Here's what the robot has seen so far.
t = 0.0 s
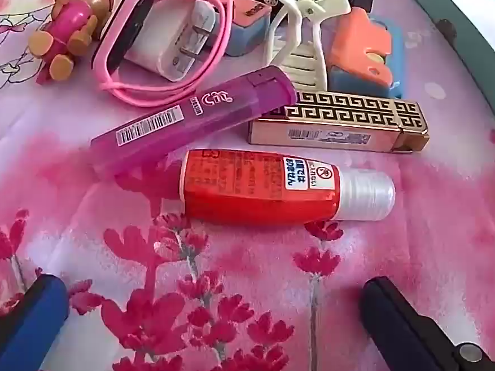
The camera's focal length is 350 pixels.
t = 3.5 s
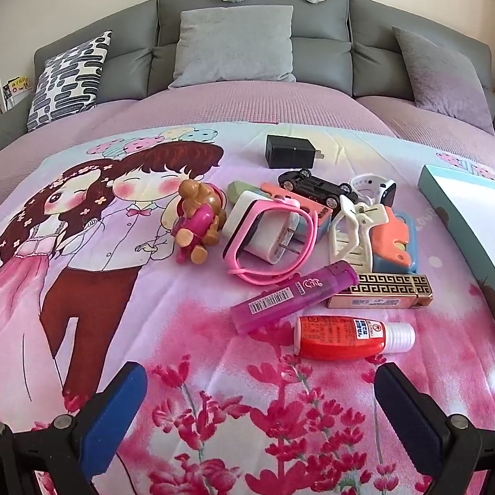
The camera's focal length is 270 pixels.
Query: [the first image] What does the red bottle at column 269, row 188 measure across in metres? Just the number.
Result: 0.023
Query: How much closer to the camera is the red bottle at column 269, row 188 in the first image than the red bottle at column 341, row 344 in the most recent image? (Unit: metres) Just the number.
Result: 0.031
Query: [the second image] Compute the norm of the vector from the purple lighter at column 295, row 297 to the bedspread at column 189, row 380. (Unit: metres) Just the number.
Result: 0.077
